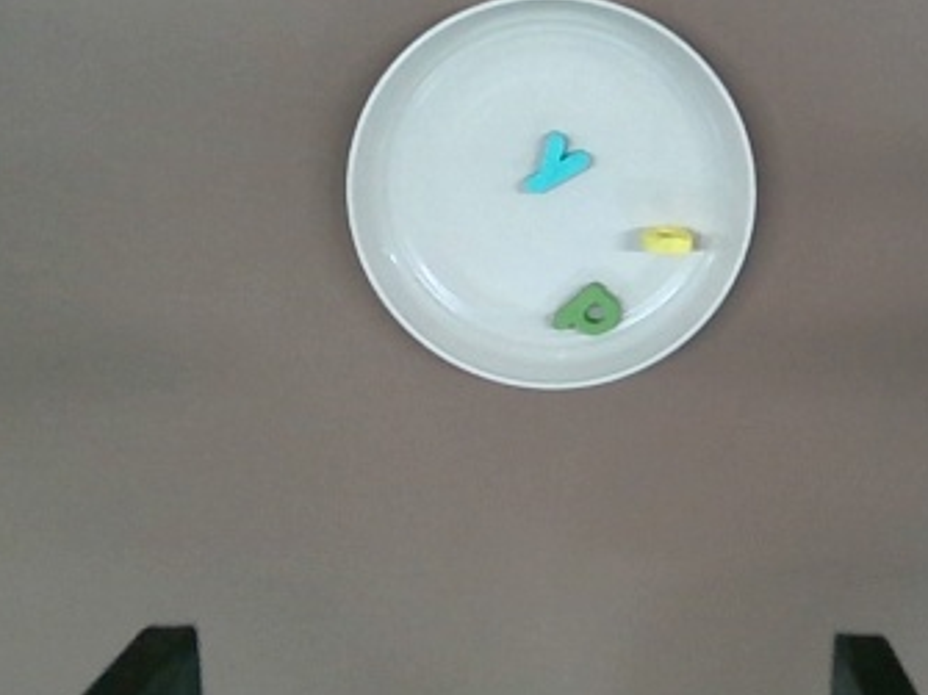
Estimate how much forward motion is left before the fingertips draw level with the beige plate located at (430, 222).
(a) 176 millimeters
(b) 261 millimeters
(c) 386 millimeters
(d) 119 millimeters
(c) 386 millimeters
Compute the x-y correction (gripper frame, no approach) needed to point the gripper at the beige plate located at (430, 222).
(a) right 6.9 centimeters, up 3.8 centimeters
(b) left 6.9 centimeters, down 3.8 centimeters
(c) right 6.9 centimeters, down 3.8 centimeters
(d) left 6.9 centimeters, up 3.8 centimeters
(d) left 6.9 centimeters, up 3.8 centimeters
